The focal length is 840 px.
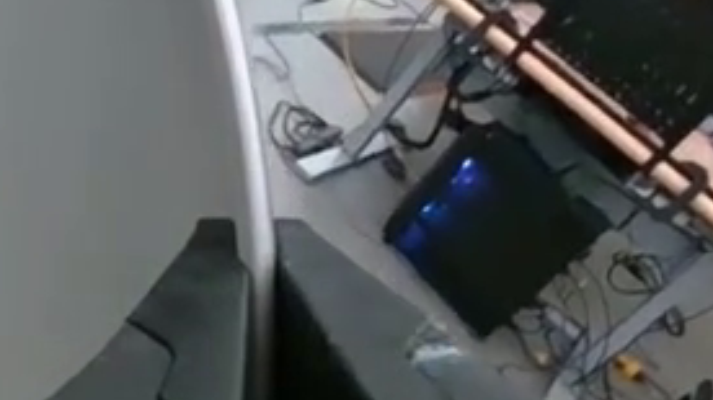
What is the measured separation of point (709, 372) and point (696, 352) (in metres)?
0.073

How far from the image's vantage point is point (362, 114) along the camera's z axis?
3433mm

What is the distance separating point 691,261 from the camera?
2517 millimetres

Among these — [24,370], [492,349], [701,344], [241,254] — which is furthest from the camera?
[701,344]

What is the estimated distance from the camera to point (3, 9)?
0.440ft

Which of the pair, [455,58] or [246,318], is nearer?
[246,318]

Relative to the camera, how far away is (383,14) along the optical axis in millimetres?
4454

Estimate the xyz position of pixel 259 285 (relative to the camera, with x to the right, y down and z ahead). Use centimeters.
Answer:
(-1.0, 0.9, 9.0)

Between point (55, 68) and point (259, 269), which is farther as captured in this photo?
point (55, 68)

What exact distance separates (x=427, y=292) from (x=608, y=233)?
553 millimetres

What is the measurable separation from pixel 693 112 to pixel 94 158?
236.1 cm

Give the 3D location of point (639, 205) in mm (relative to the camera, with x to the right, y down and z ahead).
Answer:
(737, 2, 2480)

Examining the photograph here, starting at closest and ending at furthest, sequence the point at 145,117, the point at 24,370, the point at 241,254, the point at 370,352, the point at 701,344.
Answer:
the point at 370,352
the point at 241,254
the point at 145,117
the point at 24,370
the point at 701,344

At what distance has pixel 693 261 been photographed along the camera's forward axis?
2514mm

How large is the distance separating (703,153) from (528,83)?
0.472 m

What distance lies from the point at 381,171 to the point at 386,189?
114 millimetres

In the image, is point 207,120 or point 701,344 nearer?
point 207,120

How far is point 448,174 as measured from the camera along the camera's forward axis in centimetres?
272.8

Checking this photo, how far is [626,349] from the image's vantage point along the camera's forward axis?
2991 millimetres

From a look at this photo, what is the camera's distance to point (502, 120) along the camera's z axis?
8.947 ft

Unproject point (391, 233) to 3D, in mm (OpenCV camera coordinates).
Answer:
(98, 103, 2831)

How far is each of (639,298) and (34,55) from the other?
2.839m

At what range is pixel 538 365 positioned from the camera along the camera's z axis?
278.0 cm
